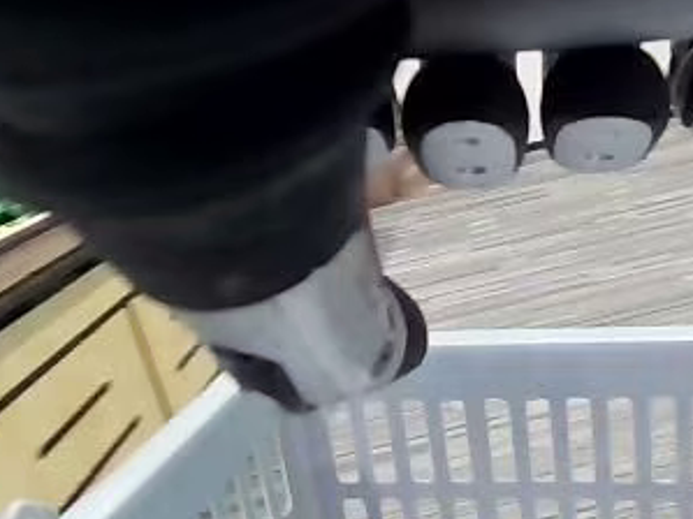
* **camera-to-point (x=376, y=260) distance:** 9.1 cm
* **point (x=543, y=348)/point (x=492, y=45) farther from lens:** Point (x=543, y=348)
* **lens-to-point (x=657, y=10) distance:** 7.0 cm
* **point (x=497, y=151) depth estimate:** 9.5 cm
